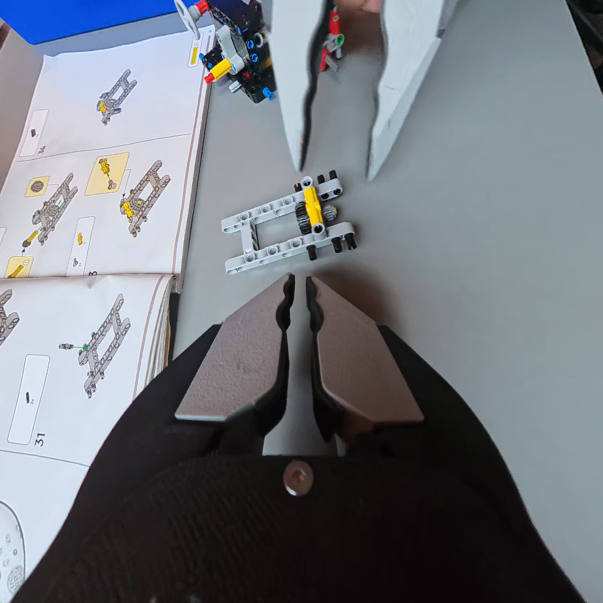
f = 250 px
Is the black part-built assembly at pixel (243,53) or the grey table at pixel (489,294) the nearer one? The grey table, by the look of it.
Compute the depth of the blue box at pixel (82,19) in camera coordinates. It's roughly 0.278 m from the lens.
What depth would a depth sensor at the camera report for the open instruction booklet at pixel (98,195)? It's roughly 0.209 m from the lens.
Find the depth of point (360,269). Around 0.160 m.
Which is farther out, point (522,492) or point (201,5)? Point (201,5) is the more distant one.
Which is the more faraway one, point (92,380) or point (284,591)? It's point (92,380).
depth from camera for point (524,84) Looks like 0.175 m.
